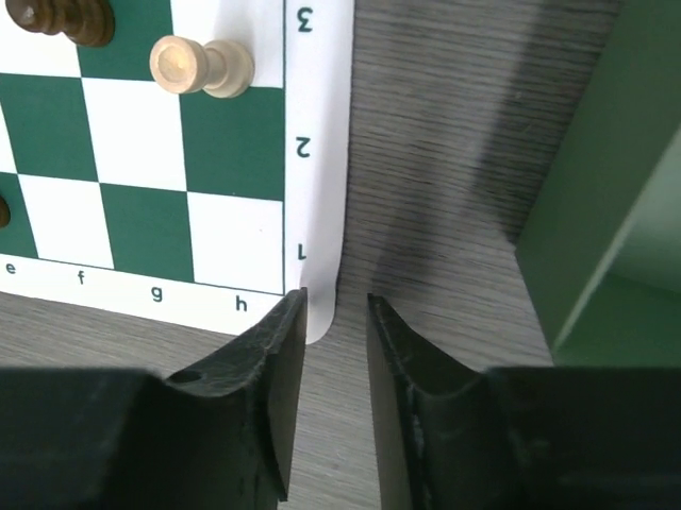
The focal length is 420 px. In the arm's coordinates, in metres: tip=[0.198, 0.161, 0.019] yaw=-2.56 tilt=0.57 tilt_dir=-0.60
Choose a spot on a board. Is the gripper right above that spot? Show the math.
Board: at (183, 209)
Spot straight below the gripper: (337, 298)
Gap right in the image: about -0.059 m
Gap up in the image: about 0.030 m
Image right, in the arm's axes = (cos(yaw), sin(yaw)) = (cos(-2.56), sin(-2.56)) = (-0.836, -0.549)
Image up, in the arm's axes = (-sin(yaw), cos(yaw)) = (0.549, -0.836)
Move = gap right * image right + gap up * image up = -0.059 * (-0.836, -0.549) + 0.030 * (0.549, -0.836) = (0.066, 0.007) m
Target = tip + move = (0.198, 0.161) + (0.066, 0.007) = (0.264, 0.168) m
Length of the move = sqrt(0.066^2 + 0.007^2) = 0.066 m
Lined up (within 0.02 m)? 0.066 >= 0.02, so no
